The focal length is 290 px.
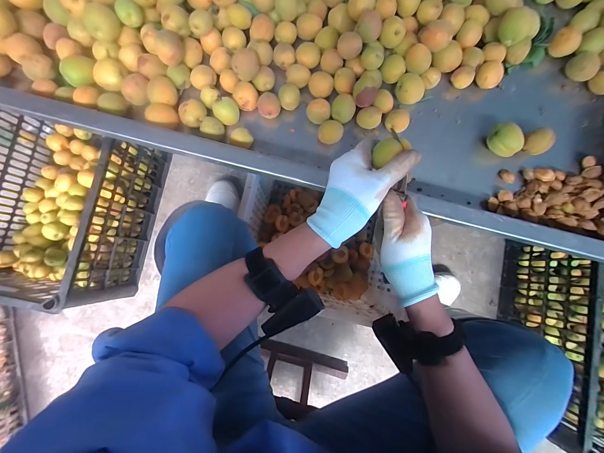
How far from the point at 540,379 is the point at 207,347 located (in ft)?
1.287

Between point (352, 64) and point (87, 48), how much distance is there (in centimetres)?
42.7

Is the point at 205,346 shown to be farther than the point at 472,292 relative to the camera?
No

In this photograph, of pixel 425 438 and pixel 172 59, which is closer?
pixel 425 438

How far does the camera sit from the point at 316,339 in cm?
81.4

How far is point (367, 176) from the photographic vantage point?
30.7 cm

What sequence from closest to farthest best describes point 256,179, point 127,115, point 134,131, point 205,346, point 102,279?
point 205,346
point 134,131
point 127,115
point 256,179
point 102,279

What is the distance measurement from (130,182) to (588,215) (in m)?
0.905

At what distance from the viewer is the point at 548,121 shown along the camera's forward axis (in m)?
0.464

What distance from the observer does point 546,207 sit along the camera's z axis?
0.428 metres

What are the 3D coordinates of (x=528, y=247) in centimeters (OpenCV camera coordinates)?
(62.3, 5.8, 78.8)

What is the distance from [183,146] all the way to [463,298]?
0.828 m

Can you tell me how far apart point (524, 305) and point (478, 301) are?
0.346 feet

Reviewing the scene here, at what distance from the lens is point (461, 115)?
465 mm

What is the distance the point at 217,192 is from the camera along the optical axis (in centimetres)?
79.4

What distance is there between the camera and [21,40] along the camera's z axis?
43.3 cm

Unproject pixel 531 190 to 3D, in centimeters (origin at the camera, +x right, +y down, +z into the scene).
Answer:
(35.6, -5.7, 44.5)

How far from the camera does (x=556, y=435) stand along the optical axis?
0.565 m

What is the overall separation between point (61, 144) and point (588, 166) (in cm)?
119.1

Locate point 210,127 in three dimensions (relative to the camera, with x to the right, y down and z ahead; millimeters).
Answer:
(-134, -145, 420)

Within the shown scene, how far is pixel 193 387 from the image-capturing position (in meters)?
0.243

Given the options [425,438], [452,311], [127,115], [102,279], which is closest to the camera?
[425,438]

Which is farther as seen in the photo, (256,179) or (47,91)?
(256,179)
